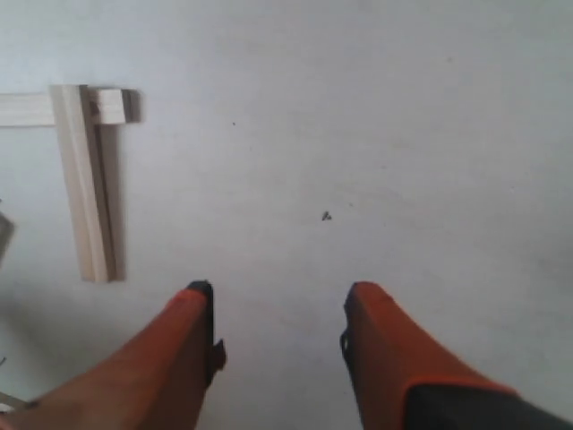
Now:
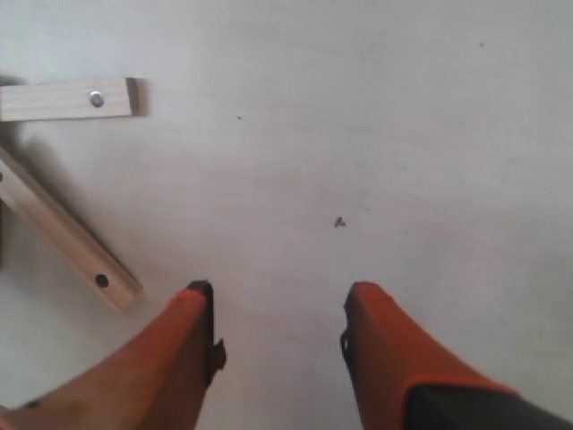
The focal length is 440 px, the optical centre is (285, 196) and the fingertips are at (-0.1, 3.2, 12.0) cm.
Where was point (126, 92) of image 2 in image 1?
[121, 102]
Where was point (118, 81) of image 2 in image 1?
[114, 92]
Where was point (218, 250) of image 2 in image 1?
[210, 245]
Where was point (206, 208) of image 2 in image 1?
[199, 206]
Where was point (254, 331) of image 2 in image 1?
[249, 320]
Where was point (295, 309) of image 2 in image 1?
[287, 299]
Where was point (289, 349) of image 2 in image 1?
[283, 337]
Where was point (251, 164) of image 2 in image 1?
[242, 166]
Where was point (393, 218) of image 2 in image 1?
[375, 212]
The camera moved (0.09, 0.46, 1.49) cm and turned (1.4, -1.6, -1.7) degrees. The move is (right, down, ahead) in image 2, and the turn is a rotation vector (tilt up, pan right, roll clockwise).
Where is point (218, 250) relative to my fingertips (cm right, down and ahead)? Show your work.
Match in image 1: (210, 245)
Lens distortion: small
Corrected for the turn = (210, 245) rotated by (-1.4, 1.6, 1.7) degrees = (221, 254)
Parallax in y = 254 − 250 = 4 px, too small to triangulate
Depth by eye ≈ 21.7 cm
Right of the camera = (x − centre x) × depth ÷ focal length = (218 − 285) × 21.7 ÷ 440 = -3.3 cm
Down from the camera = (y − centre y) × depth ÷ focal length = (250 − 196) × 21.7 ÷ 440 = 2.7 cm
From the fingertips = (right, down, depth) − fingertips = (-3.3, 2.7, 21.7) − (-0.1, 3.2, 12.0) = (-3.2, -0.5, 9.7) cm
Would closing now pinch that exact spot? no
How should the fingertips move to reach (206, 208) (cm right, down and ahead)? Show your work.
Match in image 1: (199, 206)
Lens distortion: small
Corrected for the turn = (199, 206) rotated by (-1.4, 1.6, 1.7) degrees = (211, 214)
Parallax in y = 214 − 208 = 6 px, too small to triangulate
Depth by eye ≈ 21.5 cm
Right of the camera = (x − centre x) × depth ÷ focal length = (206 − 285) × 21.5 ÷ 440 = -3.9 cm
Down from the camera = (y − centre y) × depth ÷ focal length = (208 − 196) × 21.5 ÷ 440 = 0.6 cm
From the fingertips = (right, down, depth) − fingertips = (-3.9, 0.6, 21.5) − (-0.1, 3.2, 12.0) = (-3.8, -2.6, 9.5) cm
Would closing now pinch that exact spot? no
